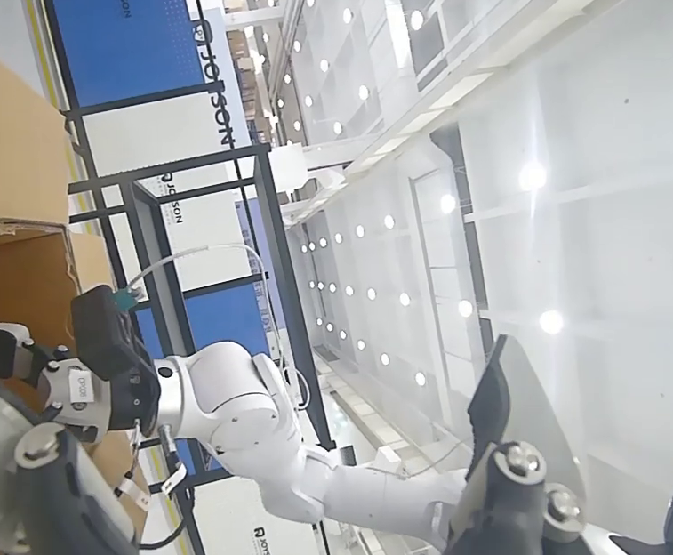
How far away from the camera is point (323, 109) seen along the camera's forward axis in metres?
7.26

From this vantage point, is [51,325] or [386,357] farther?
[386,357]

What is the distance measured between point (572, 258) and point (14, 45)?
531.0 centimetres

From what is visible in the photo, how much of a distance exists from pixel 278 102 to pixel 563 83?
4.18 m

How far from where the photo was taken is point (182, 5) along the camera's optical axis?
2.93m

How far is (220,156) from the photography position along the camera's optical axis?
100.4 cm

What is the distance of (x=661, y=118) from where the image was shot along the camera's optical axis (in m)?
4.12

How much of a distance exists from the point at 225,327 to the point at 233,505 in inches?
53.97

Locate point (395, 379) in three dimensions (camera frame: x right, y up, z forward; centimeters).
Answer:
(99.4, -171.9, 720.9)

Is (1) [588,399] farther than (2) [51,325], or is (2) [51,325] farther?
(1) [588,399]

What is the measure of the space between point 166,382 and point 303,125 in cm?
739.6

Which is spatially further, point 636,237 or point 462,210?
point 462,210

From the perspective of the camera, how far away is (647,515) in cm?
402.8

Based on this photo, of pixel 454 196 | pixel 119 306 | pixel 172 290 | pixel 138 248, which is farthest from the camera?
pixel 454 196

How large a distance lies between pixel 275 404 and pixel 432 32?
231.88 inches

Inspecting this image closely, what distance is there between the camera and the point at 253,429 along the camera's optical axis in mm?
404

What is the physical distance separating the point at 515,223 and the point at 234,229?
3.72 meters

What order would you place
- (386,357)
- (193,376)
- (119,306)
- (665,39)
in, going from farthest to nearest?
(386,357) → (665,39) → (193,376) → (119,306)

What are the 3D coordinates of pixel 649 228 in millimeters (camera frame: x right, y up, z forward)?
(2993, 469, 4342)

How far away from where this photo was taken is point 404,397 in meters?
7.06

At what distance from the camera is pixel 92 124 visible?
9.298 ft

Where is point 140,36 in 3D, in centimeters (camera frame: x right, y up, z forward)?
(-131.7, 163.8, 286.6)

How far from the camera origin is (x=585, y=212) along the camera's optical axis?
479.8cm
